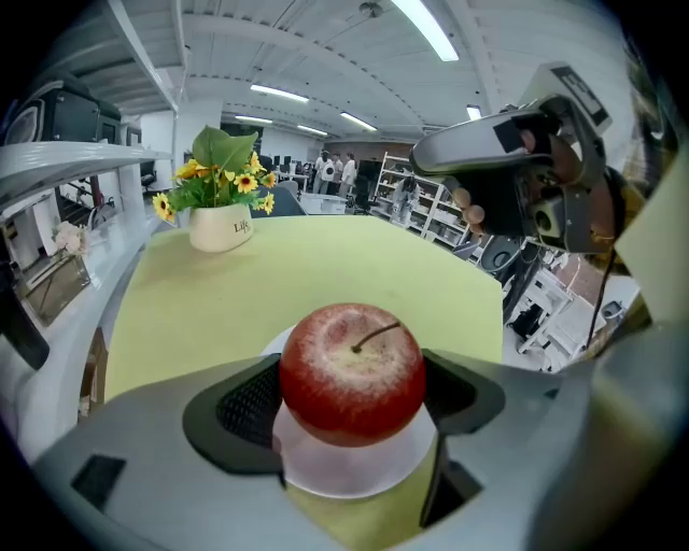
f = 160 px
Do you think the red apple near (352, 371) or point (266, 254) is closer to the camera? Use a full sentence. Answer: Comparing how far the red apple near (352, 371) and point (266, 254) are from the camera, the nearer is the red apple near (352, 371).
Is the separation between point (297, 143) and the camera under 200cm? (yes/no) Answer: no
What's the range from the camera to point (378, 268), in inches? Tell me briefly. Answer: The depth of point (378, 268) is 12.5in.
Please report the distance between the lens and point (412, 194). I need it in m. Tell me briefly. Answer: The depth of point (412, 194) is 3.644m.
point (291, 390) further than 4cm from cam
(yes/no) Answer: yes
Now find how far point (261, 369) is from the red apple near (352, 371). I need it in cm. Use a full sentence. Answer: The segment joining the red apple near (352, 371) and point (261, 369) has a length of 5.0cm.
